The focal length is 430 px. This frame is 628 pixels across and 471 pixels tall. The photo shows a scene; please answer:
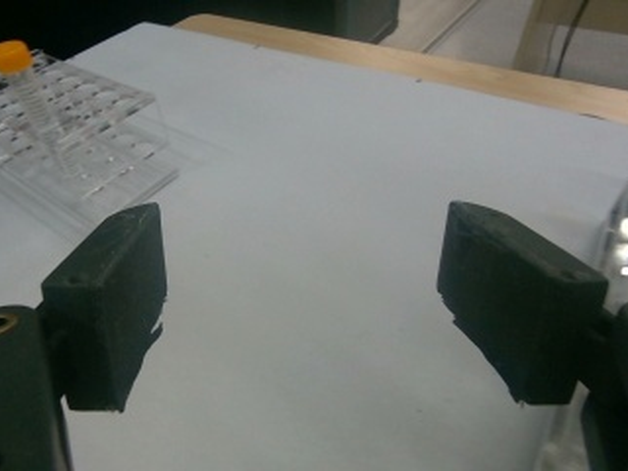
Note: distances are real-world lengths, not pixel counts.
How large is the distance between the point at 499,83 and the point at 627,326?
1.482 ft

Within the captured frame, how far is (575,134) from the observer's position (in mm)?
360

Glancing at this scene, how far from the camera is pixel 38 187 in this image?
0.33 m

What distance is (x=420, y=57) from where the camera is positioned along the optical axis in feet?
1.67

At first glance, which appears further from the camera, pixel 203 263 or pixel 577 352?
pixel 203 263

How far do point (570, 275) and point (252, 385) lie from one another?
17.6 cm

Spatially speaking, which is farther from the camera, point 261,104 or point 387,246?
point 261,104

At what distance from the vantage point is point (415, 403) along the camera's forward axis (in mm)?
211

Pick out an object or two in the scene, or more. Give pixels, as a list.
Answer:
- clear rack (106, 148)

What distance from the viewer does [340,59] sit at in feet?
1.68

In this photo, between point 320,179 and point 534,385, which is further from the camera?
point 320,179

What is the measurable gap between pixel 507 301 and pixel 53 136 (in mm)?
284

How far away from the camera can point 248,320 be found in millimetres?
244

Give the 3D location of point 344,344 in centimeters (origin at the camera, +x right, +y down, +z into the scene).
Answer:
(1.6, 5.9, 23.3)

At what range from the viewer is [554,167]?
33.1 centimetres

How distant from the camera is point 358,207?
30.8cm

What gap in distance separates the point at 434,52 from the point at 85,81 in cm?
198.4

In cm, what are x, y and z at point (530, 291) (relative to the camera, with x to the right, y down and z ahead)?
(3.8, 1.0, 7.8)
